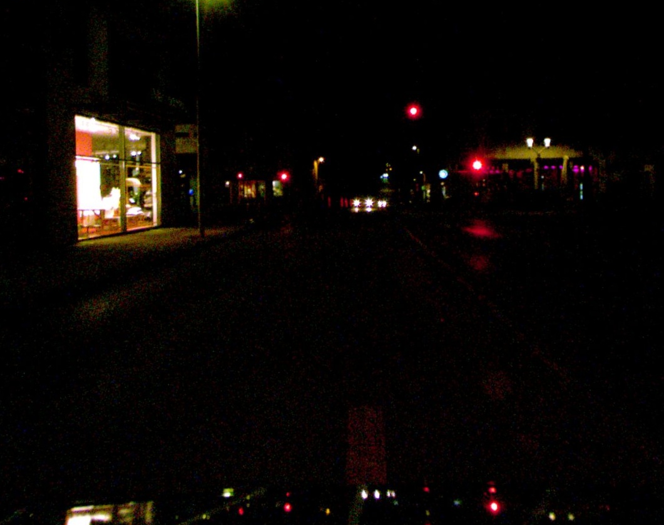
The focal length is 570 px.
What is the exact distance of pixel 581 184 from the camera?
33303 mm

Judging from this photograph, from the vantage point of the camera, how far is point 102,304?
8.90 meters

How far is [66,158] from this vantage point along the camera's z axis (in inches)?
601

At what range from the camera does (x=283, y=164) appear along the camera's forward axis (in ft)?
173

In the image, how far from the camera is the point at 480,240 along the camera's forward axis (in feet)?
54.1

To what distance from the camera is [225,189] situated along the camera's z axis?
53.9 m

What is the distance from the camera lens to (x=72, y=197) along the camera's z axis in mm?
15693

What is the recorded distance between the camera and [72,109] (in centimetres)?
1533

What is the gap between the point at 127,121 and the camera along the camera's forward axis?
1795cm
